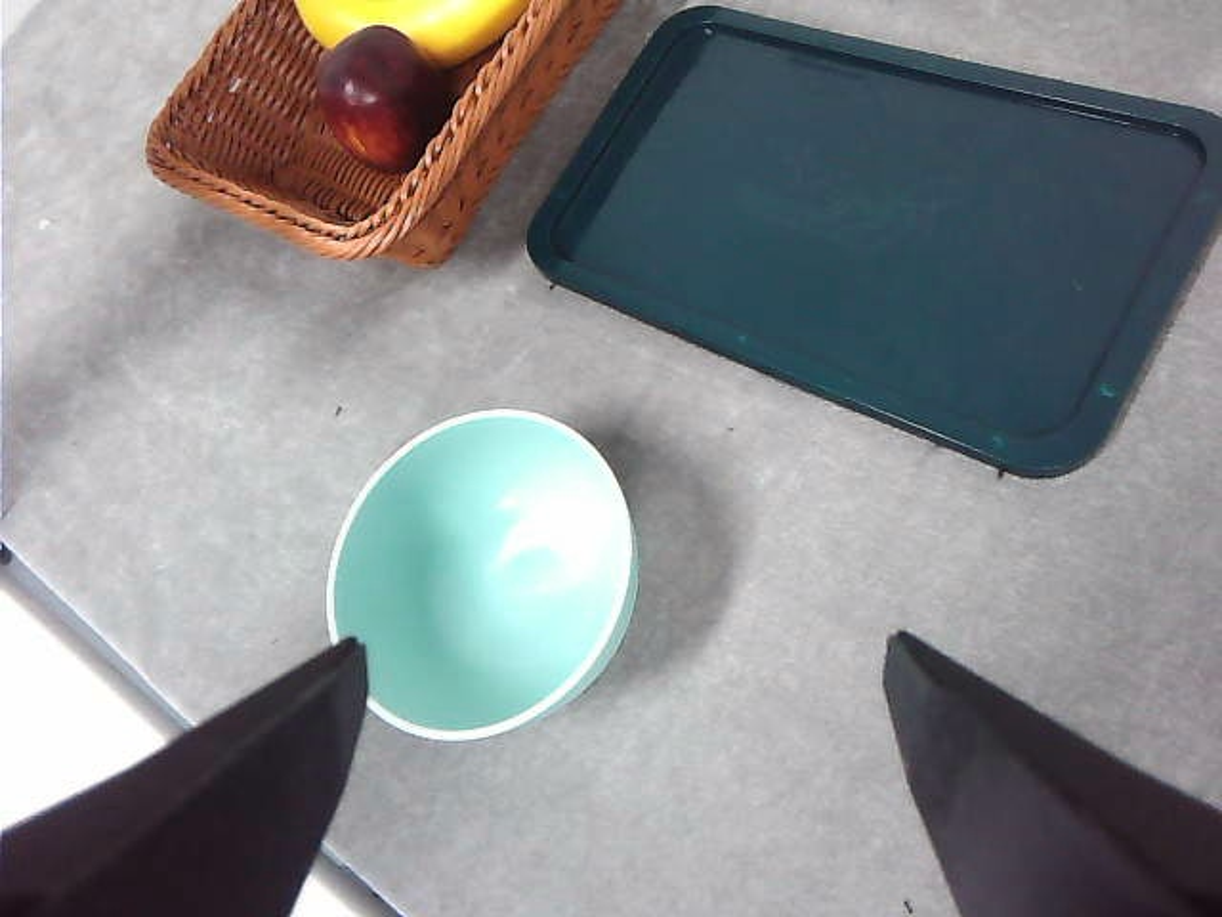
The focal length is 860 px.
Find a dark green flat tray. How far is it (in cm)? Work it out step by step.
Position in the image: (888, 230)
Edge pixels: (616, 88), (1173, 321)
Size in pixels = √((1173 - 616)² + (321 - 88)²) = 604 px
Real size ≈ 27.3 cm
Distance from the camera = focal length · real size / size in pixels = 860 · 27.3 / 604 = 38.9 cm
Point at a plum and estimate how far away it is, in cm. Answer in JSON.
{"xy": [379, 92], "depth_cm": 41.0}
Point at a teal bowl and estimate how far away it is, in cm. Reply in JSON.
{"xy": [482, 572], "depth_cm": 36.4}
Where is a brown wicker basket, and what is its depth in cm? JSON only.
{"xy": [270, 153], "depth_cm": 49.0}
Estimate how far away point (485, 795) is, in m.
0.335
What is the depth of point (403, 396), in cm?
41.7
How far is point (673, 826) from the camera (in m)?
0.309
